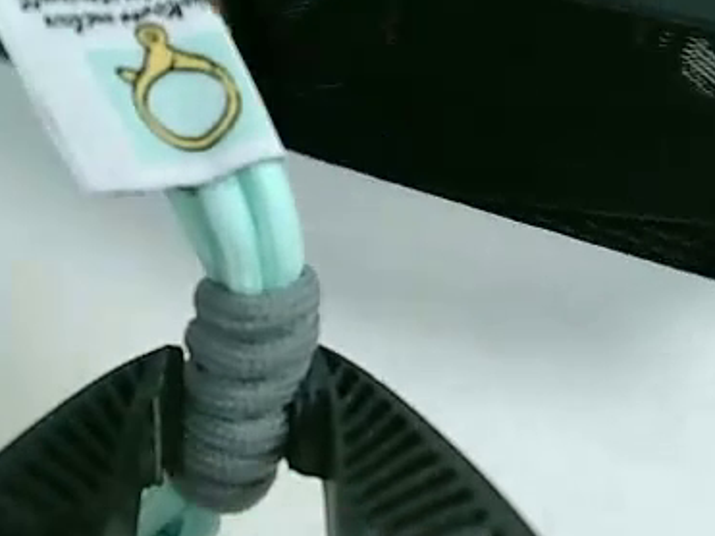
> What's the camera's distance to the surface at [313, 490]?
405 mm
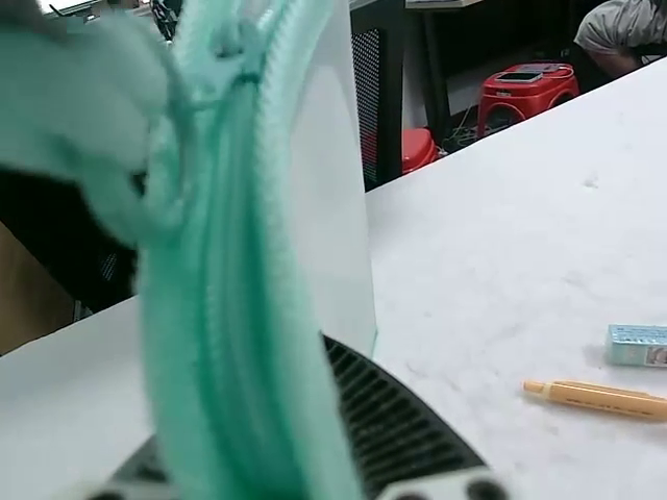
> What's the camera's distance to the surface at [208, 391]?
110 mm
